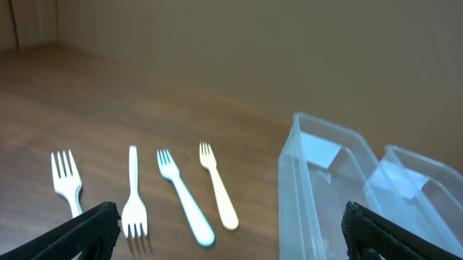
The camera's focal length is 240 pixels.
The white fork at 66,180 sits 27 cm from the gripper's fingertips.
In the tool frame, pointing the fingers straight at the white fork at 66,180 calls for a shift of 20 cm left and 10 cm down.
